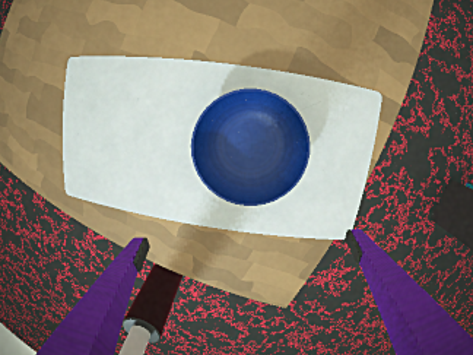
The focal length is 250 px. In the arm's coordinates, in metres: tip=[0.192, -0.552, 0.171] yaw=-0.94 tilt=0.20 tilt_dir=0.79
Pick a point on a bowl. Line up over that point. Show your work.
Bowl: pixel (250, 146)
Where the gripper would land: (249, 155)
Offset right in the picture ≈ 0.002 m
Offset up in the picture ≈ 0.012 m
Picture right, in the arm's axes = (cos(yaw), sin(yaw)) = (cos(-0.94), sin(-0.94)) = (0.590, -0.808)
Picture up, in the arm's axes = (-sin(yaw), cos(yaw)) = (0.808, 0.590)
Move = offset right × picture right + offset up × picture up = 0.002 × (0.590, -0.808) + 0.012 × (0.808, 0.590) = (0.011, 0.005) m
Goal = tip + move = (0.192, -0.552) + (0.011, 0.005) = (0.203, -0.547) m
Length of the move = √(0.011² + 0.005²) = 0.012 m
Lined up before moving (within 0.02 m)? 0.012 < 0.02, so yes
